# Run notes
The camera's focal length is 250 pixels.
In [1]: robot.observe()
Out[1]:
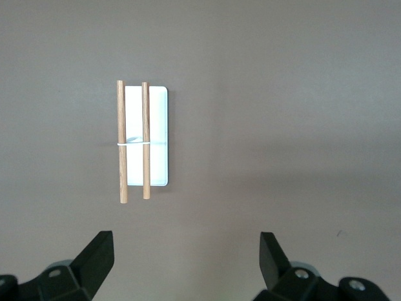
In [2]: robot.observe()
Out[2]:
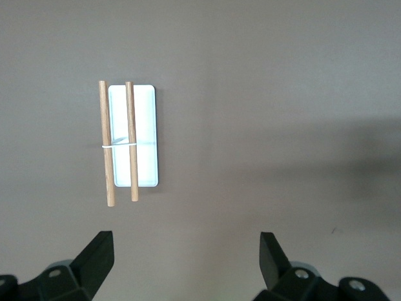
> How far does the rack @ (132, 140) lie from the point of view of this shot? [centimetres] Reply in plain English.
49.9 cm or so.
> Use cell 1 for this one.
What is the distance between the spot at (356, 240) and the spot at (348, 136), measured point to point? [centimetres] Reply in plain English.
Just about 27.9 cm.
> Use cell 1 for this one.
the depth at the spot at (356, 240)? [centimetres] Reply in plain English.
Depth: 65.3 cm.
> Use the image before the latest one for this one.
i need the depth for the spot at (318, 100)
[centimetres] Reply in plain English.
About 60.4 cm from the camera.
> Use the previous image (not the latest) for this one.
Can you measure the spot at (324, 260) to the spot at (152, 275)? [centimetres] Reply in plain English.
They're about 46.5 cm apart.
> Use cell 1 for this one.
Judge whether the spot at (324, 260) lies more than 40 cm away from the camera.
yes
